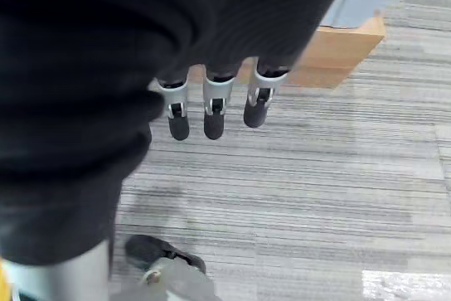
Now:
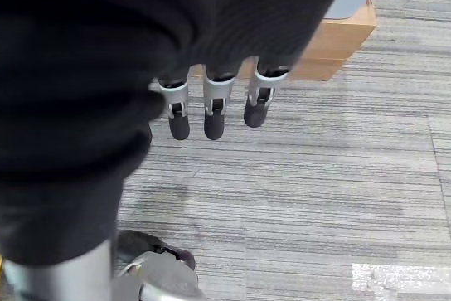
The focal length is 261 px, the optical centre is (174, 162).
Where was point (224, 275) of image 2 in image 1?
[234, 282]
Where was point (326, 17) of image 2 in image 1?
[334, 25]
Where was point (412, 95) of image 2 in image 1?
[418, 103]
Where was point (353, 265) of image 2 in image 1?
[363, 272]
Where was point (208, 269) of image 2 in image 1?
[218, 274]
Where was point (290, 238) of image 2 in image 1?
[300, 244]
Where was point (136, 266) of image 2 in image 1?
[155, 274]
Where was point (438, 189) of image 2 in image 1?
[445, 197]
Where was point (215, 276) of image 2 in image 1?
[226, 283]
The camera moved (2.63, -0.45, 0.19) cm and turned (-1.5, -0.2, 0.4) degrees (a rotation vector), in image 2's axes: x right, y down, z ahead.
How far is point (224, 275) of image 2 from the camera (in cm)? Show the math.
Same point in image 1: (234, 282)
Lens distortion: small
With the camera's turn undone = (234, 282) rotated by (1.5, 0.2, -0.4) degrees = (235, 273)
Parallax in x = 235 - 224 = 11 px
Pixels from centre = 235 - 174 = 61 px
Depth = (focal length · move right - pixels from centre · move ahead) / parallax = (261 · 2.63 - 61 · 0.19) / 11 = (686.43 - 11.59) / 11 = 674.84 / 11 = 61.3 cm
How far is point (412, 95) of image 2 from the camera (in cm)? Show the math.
Same point in image 1: (418, 103)
Lens distortion: small
With the camera's turn undone = (418, 103) rotated by (1.5, 0.2, -0.4) degrees = (421, 94)
Parallax in x = 421 - 412 = 9 px, too small to triangulate
Depth ≈ 74.5 cm
